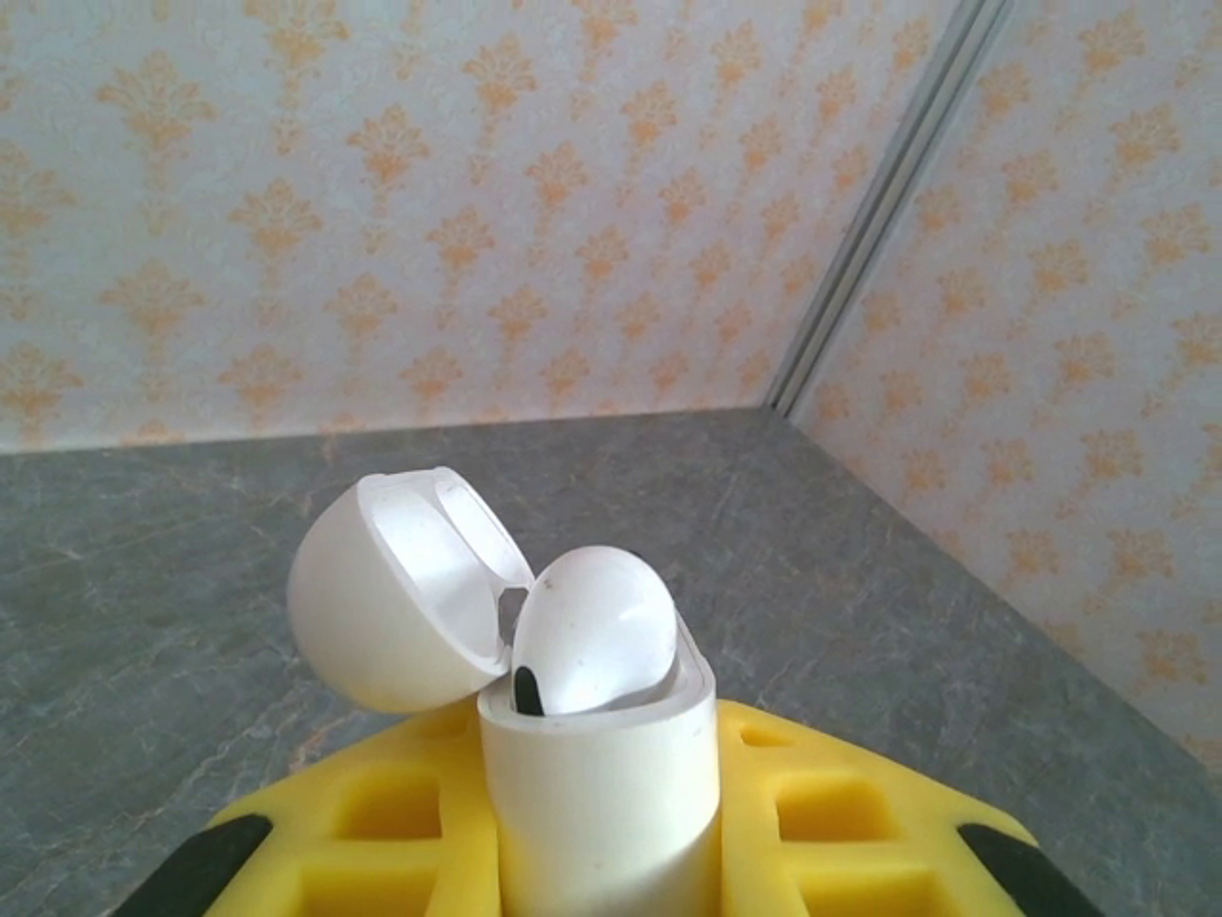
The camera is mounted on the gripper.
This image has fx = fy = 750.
**If the lid were pushed sideways toward the image's nearest edge, would it go right or left?**
Left

**If the arm on the image's right takes whichever of the two is further right, which does it take, the lid or the white earbud at pixel (596, 635)?**
The white earbud

